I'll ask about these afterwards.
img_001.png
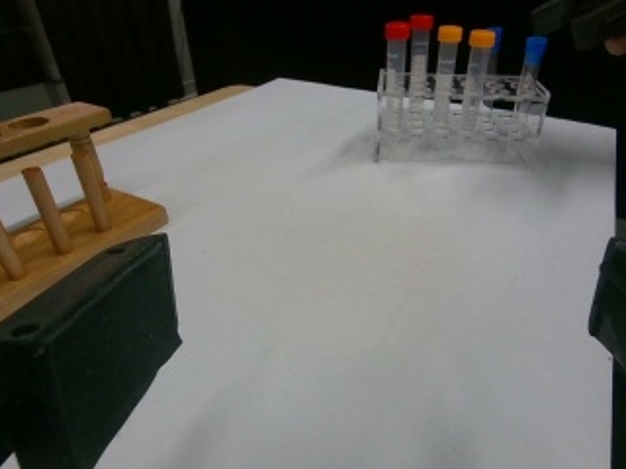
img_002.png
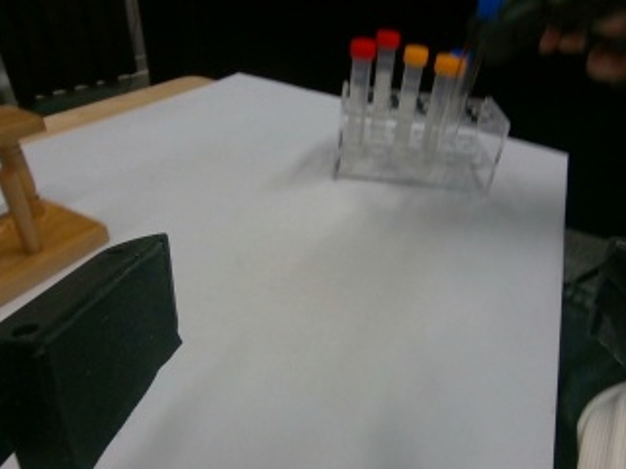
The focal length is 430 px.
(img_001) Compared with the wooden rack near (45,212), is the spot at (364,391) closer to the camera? Yes.
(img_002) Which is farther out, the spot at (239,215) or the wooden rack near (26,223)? spot at (239,215)
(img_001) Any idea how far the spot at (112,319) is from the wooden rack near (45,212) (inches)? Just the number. 9.3
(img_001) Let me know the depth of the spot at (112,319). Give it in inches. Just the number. 2.7
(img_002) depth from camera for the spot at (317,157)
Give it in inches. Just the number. 18.1
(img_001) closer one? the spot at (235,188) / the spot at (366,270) spot at (366,270)
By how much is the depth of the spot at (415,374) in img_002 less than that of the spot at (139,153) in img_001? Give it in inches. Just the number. 9.0
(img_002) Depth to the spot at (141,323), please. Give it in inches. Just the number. 3.0
